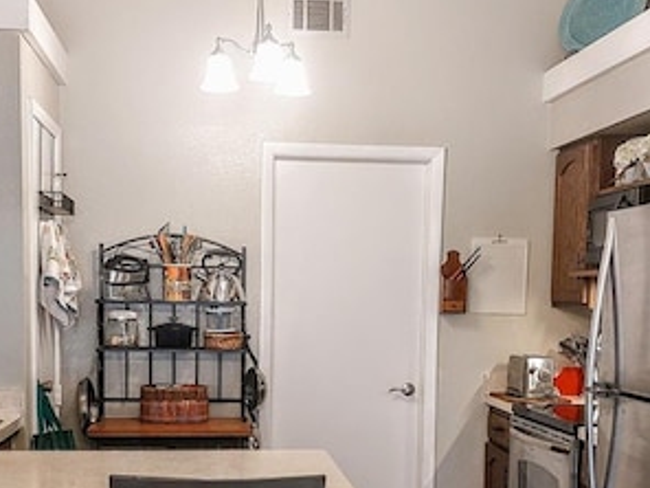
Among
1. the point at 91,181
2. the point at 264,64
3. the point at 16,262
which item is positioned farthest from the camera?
the point at 91,181

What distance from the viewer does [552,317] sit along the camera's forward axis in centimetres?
388

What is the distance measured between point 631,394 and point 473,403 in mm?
1556

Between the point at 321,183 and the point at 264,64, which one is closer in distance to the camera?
the point at 264,64

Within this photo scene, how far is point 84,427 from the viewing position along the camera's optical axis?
11.1 ft

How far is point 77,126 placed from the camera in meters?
3.51

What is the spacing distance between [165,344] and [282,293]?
25.7 inches

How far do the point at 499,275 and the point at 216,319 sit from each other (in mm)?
1485

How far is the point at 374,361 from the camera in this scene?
3.80m

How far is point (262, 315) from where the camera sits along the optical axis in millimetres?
3665

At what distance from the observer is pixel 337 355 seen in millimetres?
3777

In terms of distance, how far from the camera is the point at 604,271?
8.11 feet

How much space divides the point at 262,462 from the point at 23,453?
763mm

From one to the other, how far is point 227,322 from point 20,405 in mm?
1114

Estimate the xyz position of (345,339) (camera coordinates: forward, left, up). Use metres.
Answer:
(3.78, -0.10, -0.50)

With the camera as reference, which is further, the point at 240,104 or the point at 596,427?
the point at 240,104

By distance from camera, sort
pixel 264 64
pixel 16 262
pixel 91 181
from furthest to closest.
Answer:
pixel 91 181
pixel 16 262
pixel 264 64

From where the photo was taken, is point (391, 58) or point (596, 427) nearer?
point (596, 427)

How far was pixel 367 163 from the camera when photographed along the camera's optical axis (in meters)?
3.79

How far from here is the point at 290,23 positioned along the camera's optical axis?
12.1 ft

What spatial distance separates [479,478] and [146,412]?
5.79 feet

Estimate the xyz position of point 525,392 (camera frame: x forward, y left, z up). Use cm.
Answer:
(358, -98, -73)

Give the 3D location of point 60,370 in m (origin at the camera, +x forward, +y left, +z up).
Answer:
(3.45, 1.30, -0.62)
